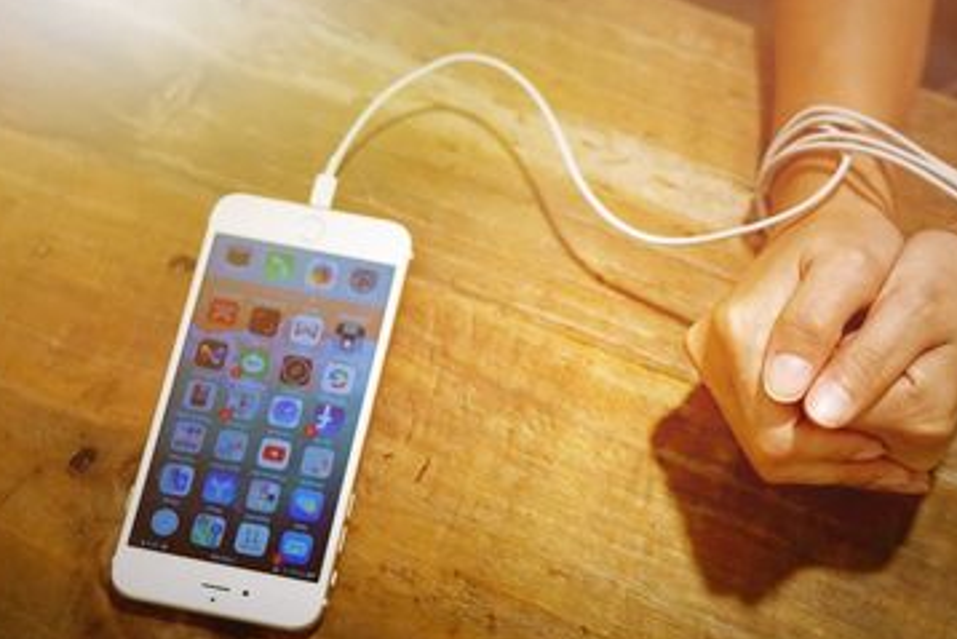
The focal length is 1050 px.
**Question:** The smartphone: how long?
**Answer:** About 5.2 inches.

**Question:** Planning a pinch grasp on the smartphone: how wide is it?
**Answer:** I'd estimate 2.6 inches.

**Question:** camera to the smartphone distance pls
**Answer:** Estimated at 13.1 inches.

